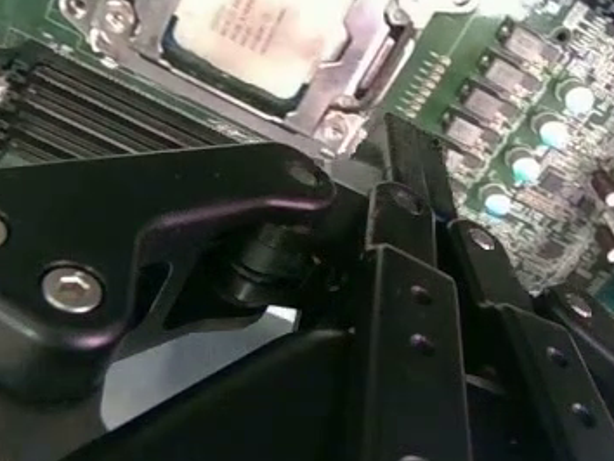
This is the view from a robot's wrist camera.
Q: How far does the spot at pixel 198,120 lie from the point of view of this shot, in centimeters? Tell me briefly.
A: In this image, the depth of the spot at pixel 198,120 is roughly 21.7 cm.
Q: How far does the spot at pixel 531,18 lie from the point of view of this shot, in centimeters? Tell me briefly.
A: In this image, the depth of the spot at pixel 531,18 is roughly 19.1 cm.
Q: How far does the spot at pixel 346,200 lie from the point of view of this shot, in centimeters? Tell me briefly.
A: In this image, the depth of the spot at pixel 346,200 is roughly 12.2 cm.
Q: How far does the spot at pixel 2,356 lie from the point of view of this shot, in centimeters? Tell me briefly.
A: In this image, the depth of the spot at pixel 2,356 is roughly 6.8 cm.
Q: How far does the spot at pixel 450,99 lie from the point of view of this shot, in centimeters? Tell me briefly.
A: In this image, the depth of the spot at pixel 450,99 is roughly 20.6 cm.
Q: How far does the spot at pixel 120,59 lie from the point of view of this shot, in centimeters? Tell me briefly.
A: In this image, the depth of the spot at pixel 120,59 is roughly 20.6 cm.
